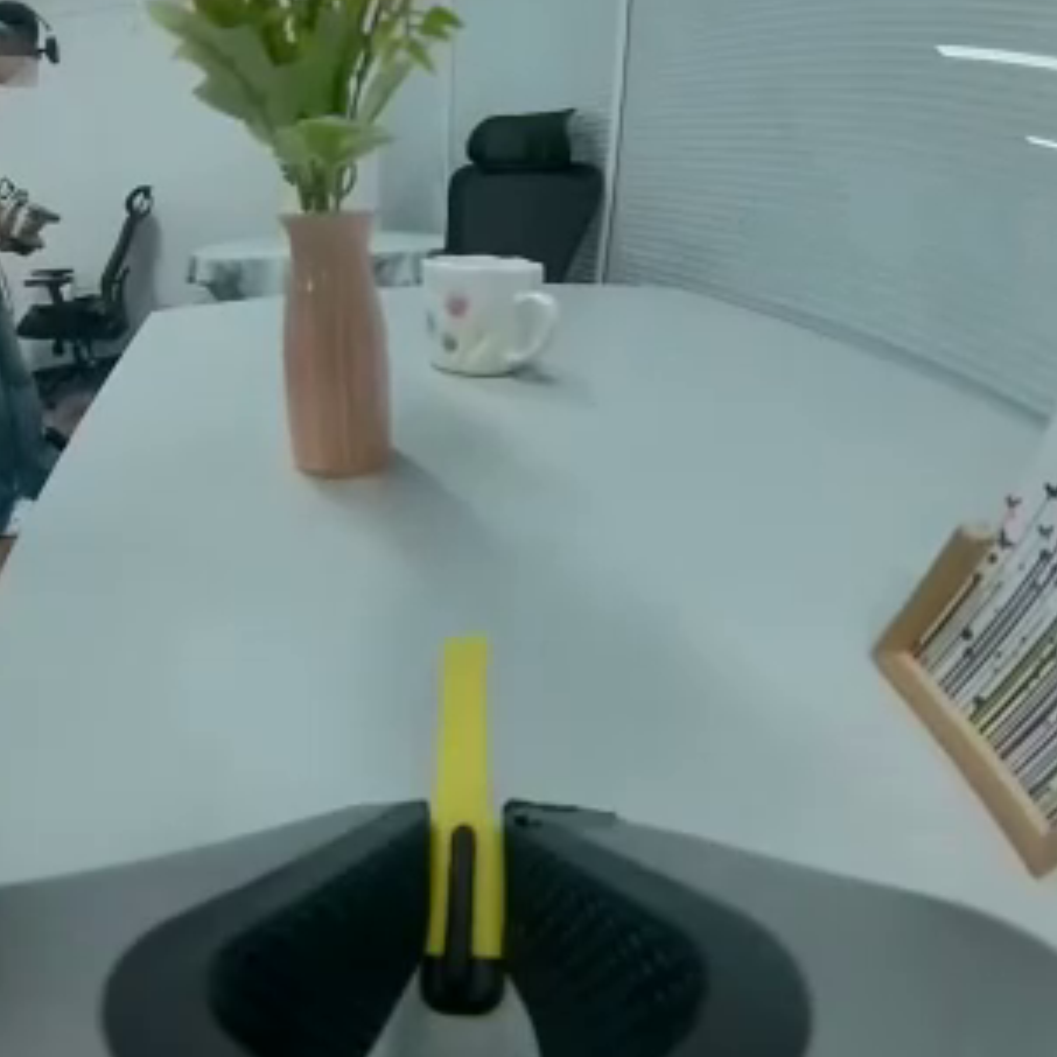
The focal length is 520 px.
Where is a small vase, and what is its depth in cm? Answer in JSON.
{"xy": [334, 341], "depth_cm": 24.1}
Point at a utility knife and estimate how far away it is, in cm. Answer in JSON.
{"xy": [463, 743], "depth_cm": 13.3}
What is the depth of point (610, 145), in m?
1.09
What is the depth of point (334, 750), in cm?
14.2
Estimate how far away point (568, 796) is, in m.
0.13
